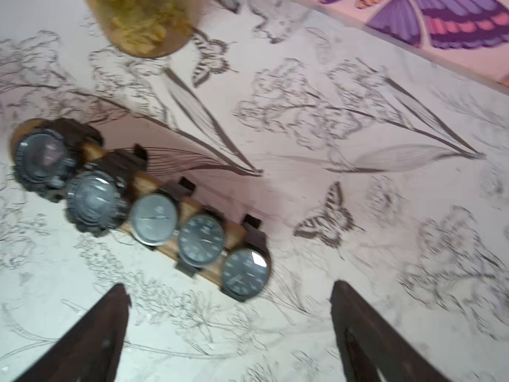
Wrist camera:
Robot, how far forward along the approach axis is the round black watch at pixel [48, 157] from your fingertips? Answer in a sentence.
Counting only the direction the gripper points, the round black watch at pixel [48, 157] is ahead of the jaw tips by 11.7cm.

does the gripper need to shift right to line up with the round black watch at pixel [48, 157]
Reply YES or NO.
NO

